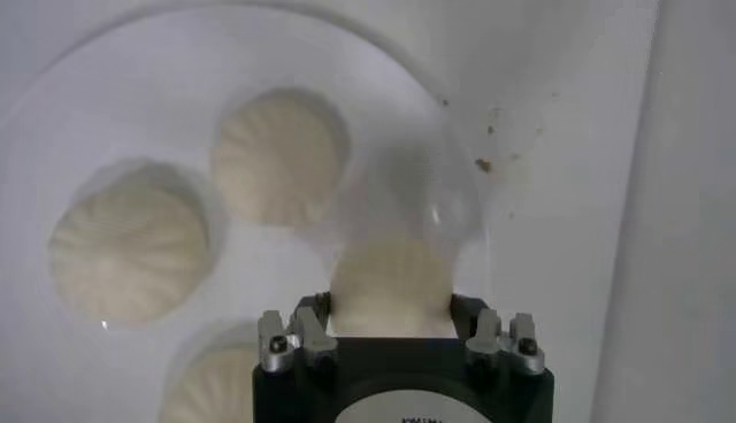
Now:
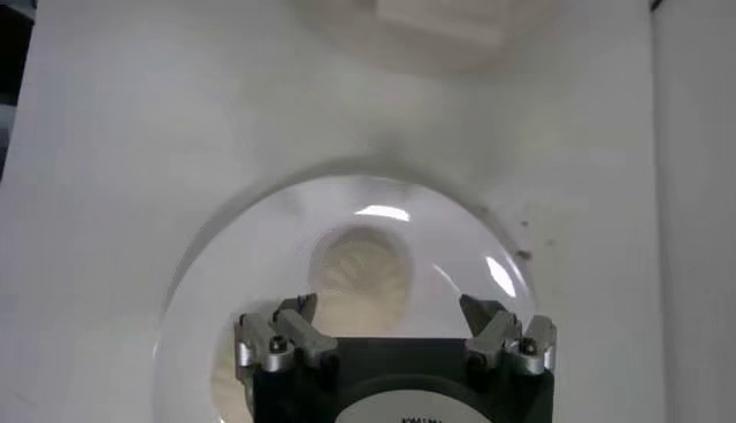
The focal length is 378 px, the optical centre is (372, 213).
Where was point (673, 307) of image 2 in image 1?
[627, 247]
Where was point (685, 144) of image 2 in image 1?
[679, 69]
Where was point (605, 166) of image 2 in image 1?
[589, 80]
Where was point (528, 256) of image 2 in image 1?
[488, 168]
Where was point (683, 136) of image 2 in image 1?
[678, 60]
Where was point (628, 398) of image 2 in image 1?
[564, 336]
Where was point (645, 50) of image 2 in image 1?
out of view
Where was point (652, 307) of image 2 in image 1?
[607, 245]
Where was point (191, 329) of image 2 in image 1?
[31, 177]
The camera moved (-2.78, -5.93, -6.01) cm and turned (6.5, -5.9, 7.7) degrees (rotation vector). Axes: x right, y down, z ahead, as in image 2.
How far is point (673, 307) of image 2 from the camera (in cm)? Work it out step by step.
Match in image 1: (627, 247)
Lens distortion: small
Corrected for the turn = (627, 247) rotated by (-6.5, 5.9, -7.7) degrees = (697, 255)
Parallax in y = 255 - 307 = -52 px
Pixels from centre = 255 - 213 = 42 px
Depth = (focal length * move down - pixels from centre * move ahead) / parallax = (378 * (-5.93) - 42 * (-6.01)) / (-52) = (-2241.54 - (-252.42)) / (-52) = -1989.12 / (-52) = 38.3 cm
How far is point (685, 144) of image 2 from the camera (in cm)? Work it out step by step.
Match in image 1: (679, 69)
Lens distortion: small
Corrected for the turn = (679, 69) rotated by (-6.5, 5.9, -7.7) degrees = (712, 62)
Parallax in y = 62 - 144 = -82 px
Pixels from centre = 62 - 213 = -151 px
Depth = (focal length * move down - pixels from centre * move ahead) / parallax = (378 * (-5.93) - (-151) * (-6.01)) / (-82) = (-2241.54 - 907.51) / (-82) = -3149.05 / (-82) = 38.4 cm
